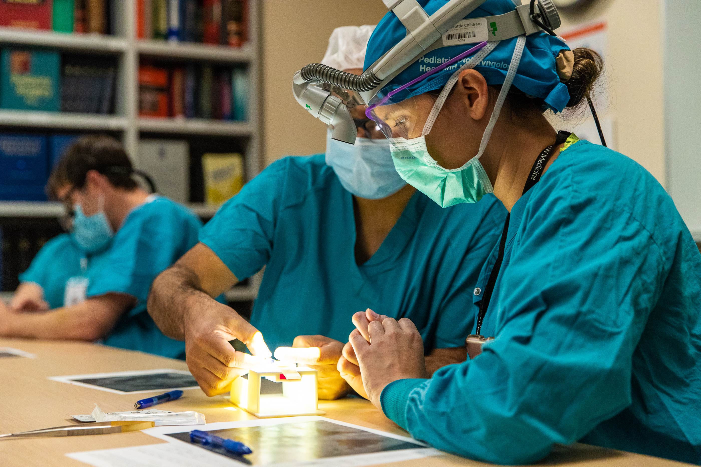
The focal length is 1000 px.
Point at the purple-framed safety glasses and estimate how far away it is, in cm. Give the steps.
Location: (422, 77)
Opposite edges: (365, 112), (486, 42)
Size in the image = sqrt((486 - 365)^2 + (112 - 42)^2) = 140 px
Actual size ≈ 17.4 cm
Depth = focal length * actual size / size in the image = 1000 * 17.4 / 140 = 124.3 cm
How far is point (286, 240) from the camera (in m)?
1.701
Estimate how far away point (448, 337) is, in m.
1.543
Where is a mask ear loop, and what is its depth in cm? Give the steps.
Location: (502, 93)
Opposite edges: (479, 157), (523, 36)
Size in the image = sqrt((523 - 479)^2 + (157 - 36)^2) = 129 px
Actual size ≈ 15.5 cm
Depth = focal length * actual size / size in the image = 1000 * 15.5 / 129 = 120.2 cm
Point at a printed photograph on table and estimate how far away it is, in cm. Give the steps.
Location: (133, 381)
Opposite edges: (47, 378), (195, 381)
Size in the image = sqrt((195 - 47)^2 + (381 - 378)^2) = 148 px
Actual size ≈ 23.1 cm
Depth = focal length * actual size / size in the image = 1000 * 23.1 / 148 = 156.1 cm
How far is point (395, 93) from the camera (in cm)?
122.8
